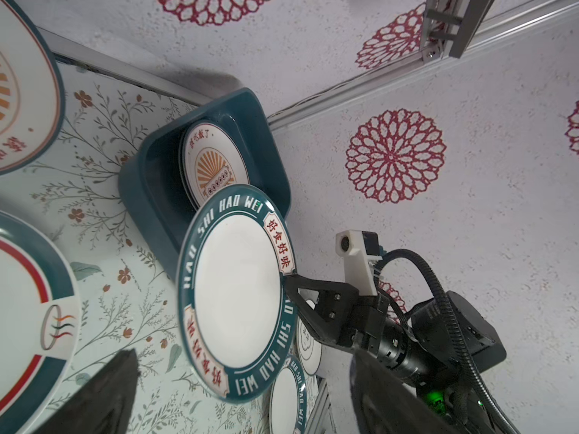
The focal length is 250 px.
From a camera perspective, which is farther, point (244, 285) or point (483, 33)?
point (483, 33)

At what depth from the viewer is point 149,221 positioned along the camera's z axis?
258 millimetres

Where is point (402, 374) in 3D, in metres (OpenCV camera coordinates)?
(0.128, 0.174, 0.326)

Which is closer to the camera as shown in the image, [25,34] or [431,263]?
[25,34]

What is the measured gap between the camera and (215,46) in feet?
1.26

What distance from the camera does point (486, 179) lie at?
0.63 meters

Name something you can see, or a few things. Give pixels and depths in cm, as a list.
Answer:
- orange sunburst plate [211, 166]: 41.9 cm

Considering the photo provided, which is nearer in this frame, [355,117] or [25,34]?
[25,34]

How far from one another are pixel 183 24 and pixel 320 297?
37.9 centimetres

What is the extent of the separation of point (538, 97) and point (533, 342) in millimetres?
460

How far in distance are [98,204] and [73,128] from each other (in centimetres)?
8.1

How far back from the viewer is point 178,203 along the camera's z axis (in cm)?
35.3

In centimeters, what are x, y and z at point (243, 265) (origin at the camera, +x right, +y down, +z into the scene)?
(-4.9, 4.6, 25.5)

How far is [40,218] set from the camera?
0.661 ft

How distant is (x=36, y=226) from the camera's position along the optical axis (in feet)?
0.65

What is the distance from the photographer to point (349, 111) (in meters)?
0.70

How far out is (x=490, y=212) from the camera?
2.072 ft

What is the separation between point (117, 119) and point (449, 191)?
0.68 meters
